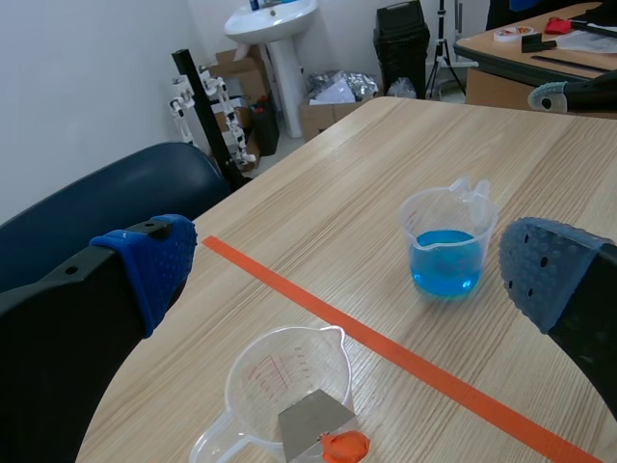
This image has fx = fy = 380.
In camera coordinates, the spot at pixel column 289, row 75 has a depth of 2.42 m.
Judging by eye, the spot at pixel column 370, row 68 is 2.70 m from the camera.
The vector from the spot at pixel column 243, row 109 to the metal plate at column 311, row 422 has a length of 2.32 m.
